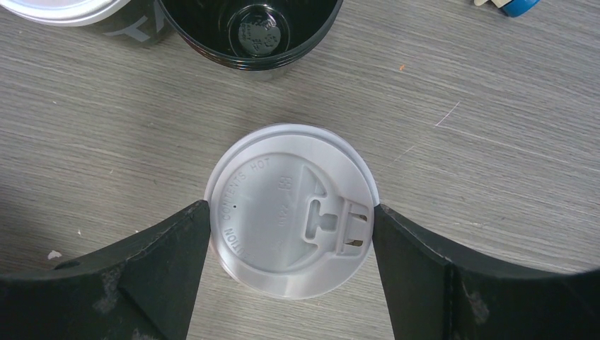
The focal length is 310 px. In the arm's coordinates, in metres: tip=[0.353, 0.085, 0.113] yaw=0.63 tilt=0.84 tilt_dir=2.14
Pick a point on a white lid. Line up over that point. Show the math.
White lid: pixel (292, 196)
Where the gripper would land: (290, 210)
Offset right in the picture ≈ 0.000 m
Offset up in the picture ≈ 0.007 m
Picture right, in the arm's axes = (cos(yaw), sin(yaw)) = (cos(0.63), sin(0.63)) = (0.808, 0.589)
Picture up, in the arm's axes = (-sin(yaw), cos(yaw)) = (-0.589, 0.808)
Move = offset right × picture right + offset up × picture up = 0.000 × (0.808, 0.589) + 0.007 × (-0.589, 0.808) = (-0.004, 0.006) m
New position = tip + move = (0.353, 0.085) + (-0.004, 0.006) = (0.349, 0.091) m
Distance to move = √((-0.004)² + 0.006²) = 0.007 m
Lined up before moving (within 0.02 m)? 0.007 < 0.02, so yes
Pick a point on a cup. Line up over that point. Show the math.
Cup: pixel (128, 20)
Where the gripper would land: (290, 210)
Offset right in the picture ≈ -0.091 m
Offset up in the picture ≈ 0.103 m
Picture right, in the arm's axes = (cos(yaw), sin(yaw)) = (cos(0.63), sin(0.63)) = (0.808, 0.589)
Picture up, in the arm's axes = (-sin(yaw), cos(yaw)) = (-0.589, 0.808)
Move = offset right × picture right + offset up × picture up = -0.091 × (0.808, 0.589) + 0.103 × (-0.589, 0.808) = (-0.134, 0.030) m
New position = tip + move = (0.353, 0.085) + (-0.134, 0.030) = (0.219, 0.115) m
Distance to move = √((-0.134)² + 0.030²) = 0.137 m
Lined up before moving (within 0.02 m)? 0.137 ≥ 0.02, so no
